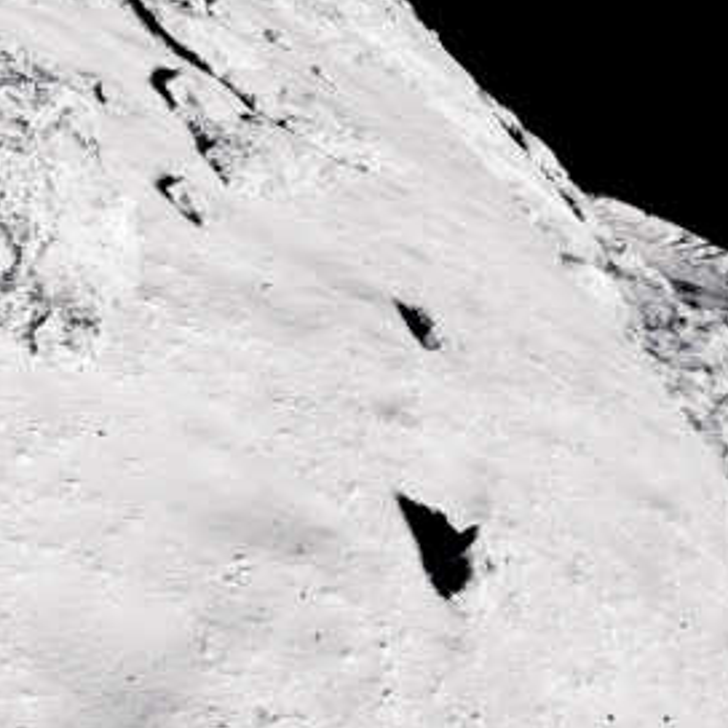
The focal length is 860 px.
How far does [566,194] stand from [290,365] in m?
18.8

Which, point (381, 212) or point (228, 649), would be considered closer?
point (228, 649)

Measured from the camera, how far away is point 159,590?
4669mm

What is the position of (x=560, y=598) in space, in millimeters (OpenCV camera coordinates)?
(1669, 1960, 6980)

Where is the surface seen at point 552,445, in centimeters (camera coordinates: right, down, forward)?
(213, 91, 930)

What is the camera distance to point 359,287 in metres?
9.40

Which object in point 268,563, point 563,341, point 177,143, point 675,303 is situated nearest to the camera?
point 268,563

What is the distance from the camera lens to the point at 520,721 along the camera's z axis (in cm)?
552

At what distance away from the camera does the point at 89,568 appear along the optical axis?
14.9ft

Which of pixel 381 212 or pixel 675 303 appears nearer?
pixel 381 212

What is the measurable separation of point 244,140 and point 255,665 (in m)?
6.74

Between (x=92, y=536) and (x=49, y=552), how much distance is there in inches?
10.5

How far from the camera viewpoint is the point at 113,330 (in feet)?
20.4

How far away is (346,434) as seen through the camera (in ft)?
22.8

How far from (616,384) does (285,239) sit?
6.02m

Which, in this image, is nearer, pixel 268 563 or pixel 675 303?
pixel 268 563

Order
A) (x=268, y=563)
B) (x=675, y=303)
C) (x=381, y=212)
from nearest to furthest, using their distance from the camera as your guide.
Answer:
(x=268, y=563), (x=381, y=212), (x=675, y=303)

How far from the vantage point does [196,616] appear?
4.67 m

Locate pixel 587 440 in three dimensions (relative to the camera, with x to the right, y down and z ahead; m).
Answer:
(2.73, 0.93, 10.06)

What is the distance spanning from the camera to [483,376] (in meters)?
9.61

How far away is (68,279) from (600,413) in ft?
23.9

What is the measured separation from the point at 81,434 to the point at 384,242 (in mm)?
6371

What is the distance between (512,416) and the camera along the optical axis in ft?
30.3
